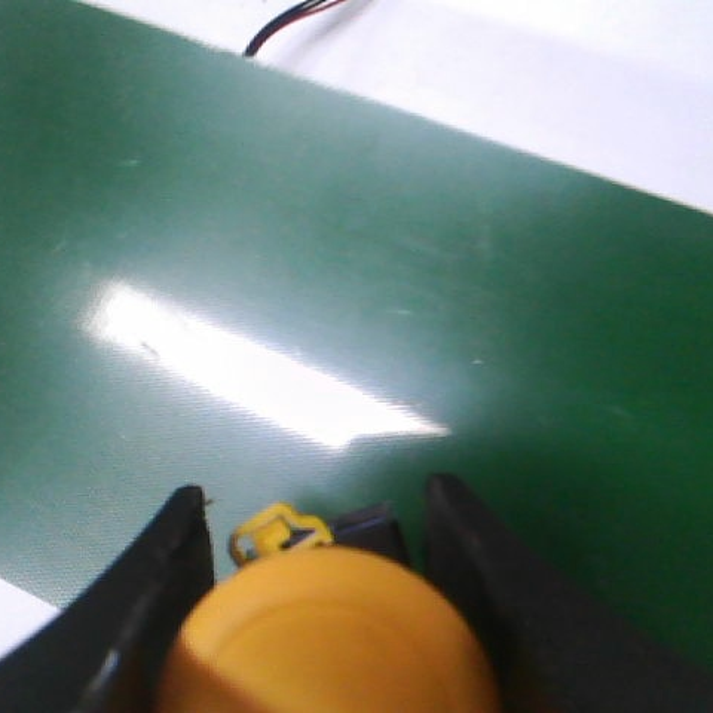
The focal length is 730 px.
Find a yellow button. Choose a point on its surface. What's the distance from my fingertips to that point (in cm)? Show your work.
Where the fingertips would meet: at (328, 540), depth ≈ 11.7 cm
Yellow button: at (326, 630), depth ≈ 7.9 cm
Ahead = object depth − fingertip depth = 7.9 − 11.7 = -3.8 cm
Right of the fingertips ≈ -0.1 cm
Down from the fingertips ≈ -0.1 cm
Total distance = √(ahead² + right² + down²) = √((-3.8)² + (-0.1)² + (-0.1)²) = 3.8 cm
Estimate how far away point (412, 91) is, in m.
0.27
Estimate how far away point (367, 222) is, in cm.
18.6
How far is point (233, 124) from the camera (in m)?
0.19
